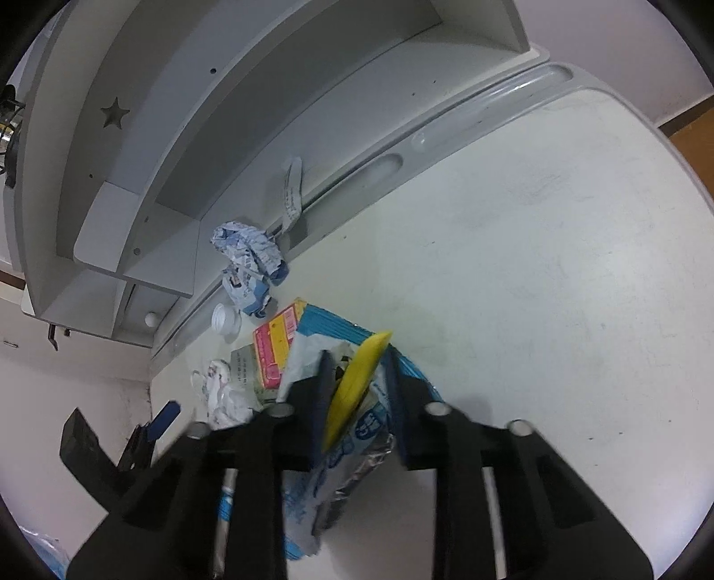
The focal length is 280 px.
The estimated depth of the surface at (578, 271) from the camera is 3.8 inches.
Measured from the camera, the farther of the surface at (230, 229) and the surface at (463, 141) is the surface at (230, 229).
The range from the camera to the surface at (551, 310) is 4.0 inches.
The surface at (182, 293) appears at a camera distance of 13.5 inches.
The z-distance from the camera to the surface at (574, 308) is 3.7 inches.
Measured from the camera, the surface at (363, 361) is 4.3 inches away.
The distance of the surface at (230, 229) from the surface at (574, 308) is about 10.9 inches.
